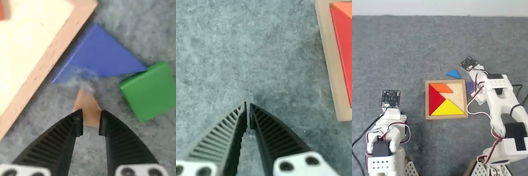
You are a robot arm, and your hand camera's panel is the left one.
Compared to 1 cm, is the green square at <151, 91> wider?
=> Yes.
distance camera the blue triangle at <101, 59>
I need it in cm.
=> 10.5 cm.
